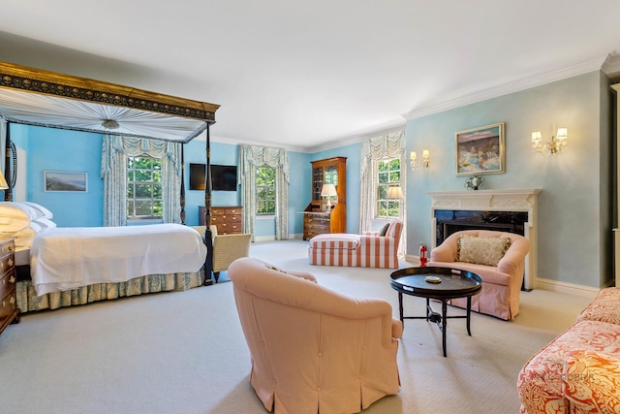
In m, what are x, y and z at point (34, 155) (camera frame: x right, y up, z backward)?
(-5.29, 0.98, -5.68)

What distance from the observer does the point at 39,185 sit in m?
5.72

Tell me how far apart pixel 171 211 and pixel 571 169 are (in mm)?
7409

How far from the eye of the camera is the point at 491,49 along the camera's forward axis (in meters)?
3.30

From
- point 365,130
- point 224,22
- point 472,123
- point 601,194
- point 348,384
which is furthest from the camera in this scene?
point 365,130

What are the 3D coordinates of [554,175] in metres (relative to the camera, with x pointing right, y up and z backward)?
(3.24, 0.41, -3.92)

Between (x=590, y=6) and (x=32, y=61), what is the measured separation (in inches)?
227

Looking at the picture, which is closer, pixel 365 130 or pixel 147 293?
pixel 147 293

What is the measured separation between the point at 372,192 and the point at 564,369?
6304 millimetres

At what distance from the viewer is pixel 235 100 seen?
4.93 meters

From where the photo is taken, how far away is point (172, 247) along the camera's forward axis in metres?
3.85

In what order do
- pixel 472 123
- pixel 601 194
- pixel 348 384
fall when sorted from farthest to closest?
pixel 472 123
pixel 601 194
pixel 348 384

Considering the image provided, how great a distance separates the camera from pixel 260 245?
775cm

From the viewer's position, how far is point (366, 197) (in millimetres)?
7328

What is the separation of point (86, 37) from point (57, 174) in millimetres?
4139

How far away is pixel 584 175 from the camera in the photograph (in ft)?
12.1

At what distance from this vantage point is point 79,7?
8.30ft

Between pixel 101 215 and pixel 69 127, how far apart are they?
244 centimetres

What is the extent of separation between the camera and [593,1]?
8.28 feet

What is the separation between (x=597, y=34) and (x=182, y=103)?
15.3 feet

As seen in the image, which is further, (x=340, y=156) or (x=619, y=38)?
(x=340, y=156)

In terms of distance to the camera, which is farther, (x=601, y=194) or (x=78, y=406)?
(x=601, y=194)

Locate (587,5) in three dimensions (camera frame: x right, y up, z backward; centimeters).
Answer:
(241, 175, -257)
